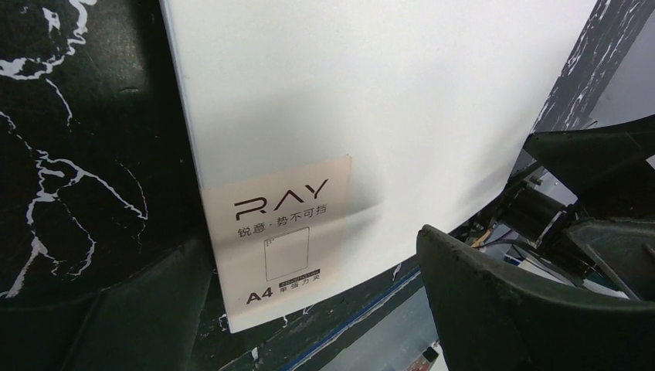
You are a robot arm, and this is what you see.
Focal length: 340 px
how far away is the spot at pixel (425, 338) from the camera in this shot 675 millimetres
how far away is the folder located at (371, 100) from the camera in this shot 133 millimetres
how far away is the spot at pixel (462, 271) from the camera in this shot 100 millimetres
